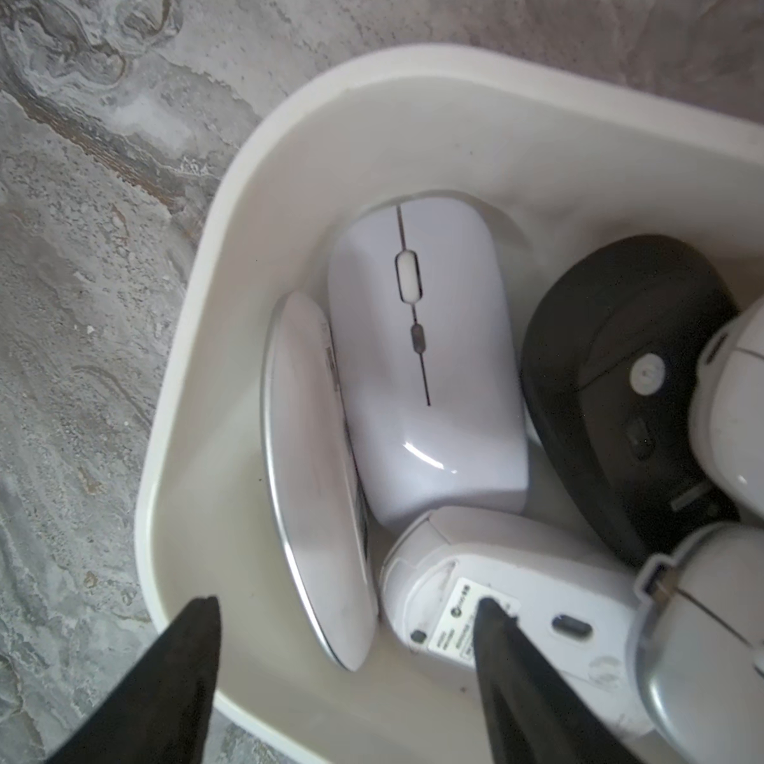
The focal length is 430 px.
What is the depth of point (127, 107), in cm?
16.9
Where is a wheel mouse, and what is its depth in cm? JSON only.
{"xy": [419, 372], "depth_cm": 13.6}
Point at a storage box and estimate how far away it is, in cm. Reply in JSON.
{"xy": [419, 73], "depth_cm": 8.8}
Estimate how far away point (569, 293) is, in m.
0.11
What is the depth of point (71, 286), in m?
0.18
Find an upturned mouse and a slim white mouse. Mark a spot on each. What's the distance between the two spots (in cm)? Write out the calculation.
Upturned mouse: at (554, 582), depth: about 12.5 cm
Slim white mouse: at (308, 463), depth: about 11.8 cm
Gap across the image: about 7.9 cm
Depth gap = 12.5 - 11.8 = 0.7 cm
Straight-line distance = sqrt(gap across the image^2 + depth gap^2) = sqrt(7.9^2 + 0.7^2) = 7.9 cm
